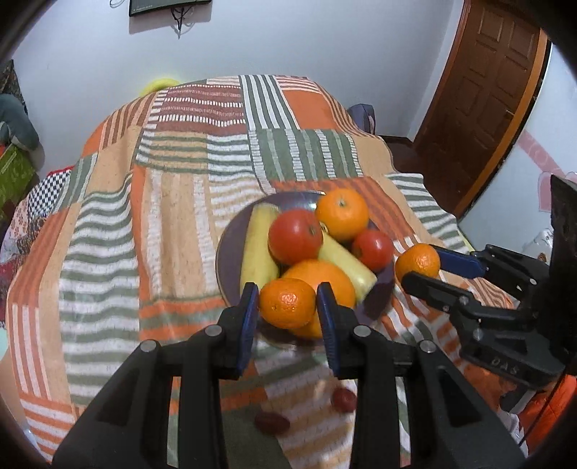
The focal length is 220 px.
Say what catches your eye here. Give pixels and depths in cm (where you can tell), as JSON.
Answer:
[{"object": "purple plate", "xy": [231, 259], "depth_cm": 21.9}, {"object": "small mandarin", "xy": [287, 303], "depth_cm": 11.7}, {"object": "brown door", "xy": [480, 93]}]

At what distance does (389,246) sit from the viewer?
0.696ft

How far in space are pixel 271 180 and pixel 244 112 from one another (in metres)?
0.189

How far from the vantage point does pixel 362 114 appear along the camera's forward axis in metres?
1.210

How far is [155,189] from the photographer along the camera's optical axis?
0.792ft

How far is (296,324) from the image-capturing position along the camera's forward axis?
119 millimetres

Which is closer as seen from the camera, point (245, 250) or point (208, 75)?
point (245, 250)

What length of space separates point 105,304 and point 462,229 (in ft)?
4.997

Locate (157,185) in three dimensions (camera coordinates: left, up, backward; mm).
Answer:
(174, 62, -251)

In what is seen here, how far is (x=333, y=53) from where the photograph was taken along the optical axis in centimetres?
100.4

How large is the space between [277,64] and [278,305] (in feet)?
4.283

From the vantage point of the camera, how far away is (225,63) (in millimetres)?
869

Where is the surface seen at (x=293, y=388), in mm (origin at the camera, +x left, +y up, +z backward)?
(-3, -131, -153)

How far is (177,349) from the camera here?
0.224 ft

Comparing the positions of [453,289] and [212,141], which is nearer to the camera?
[453,289]

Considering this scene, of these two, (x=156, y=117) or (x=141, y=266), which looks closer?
(x=141, y=266)

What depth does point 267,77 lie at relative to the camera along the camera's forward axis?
1.652ft

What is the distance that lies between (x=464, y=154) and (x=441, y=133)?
29.1cm
